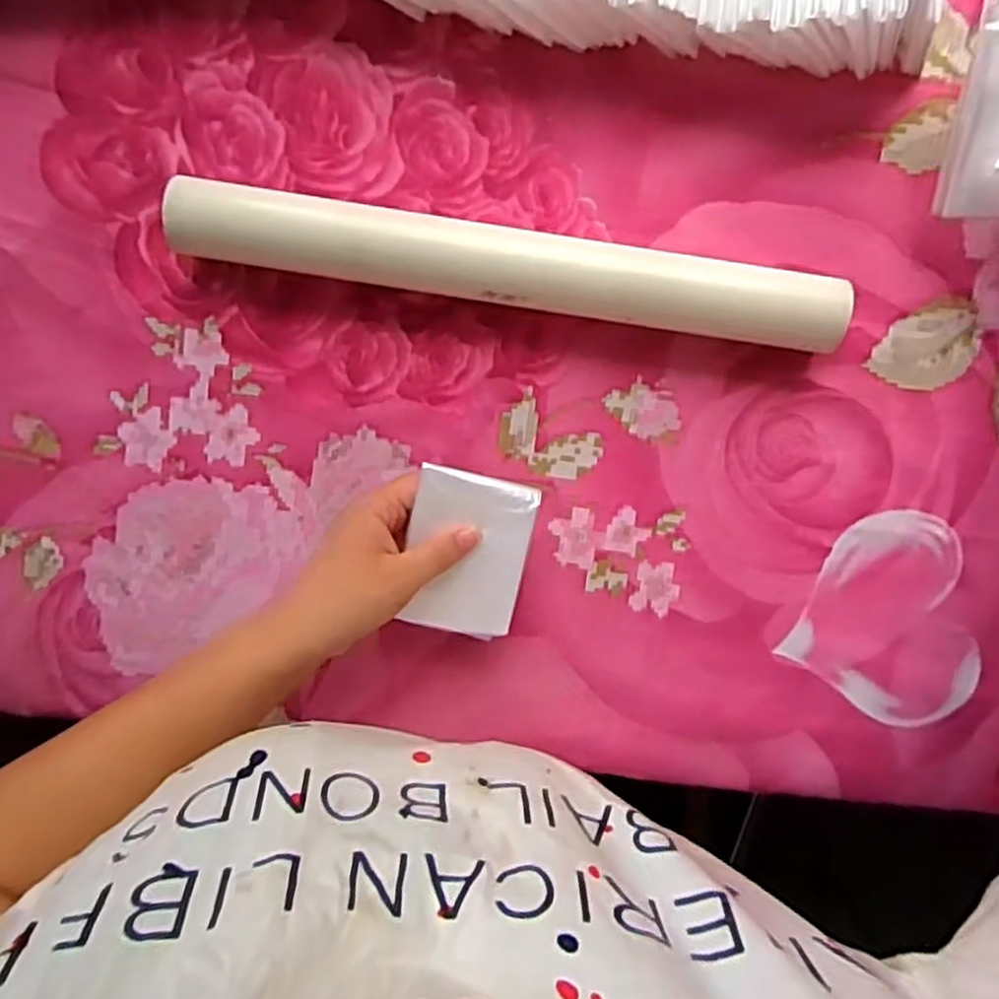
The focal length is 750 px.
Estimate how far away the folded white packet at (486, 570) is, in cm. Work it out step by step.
Edge pixels: (481, 474), (446, 631)
Real span ≈ 8.5 cm
Apparent span = √((481 − 446)² + (631 − 474)²) = 161 px
Depth = focal length × real span / apparent span = 750 × 8.5 / 161 = 39.6 cm
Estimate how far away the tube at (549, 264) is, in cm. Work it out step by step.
Edge pixels: (162, 212), (850, 320)
Real span ≈ 38.2 cm
Apparent span = √((850 − 162)² + (320 − 212)²) = 696 px
Depth = focal length × real span / apparent span = 750 × 38.2 / 696 = 41.2 cm
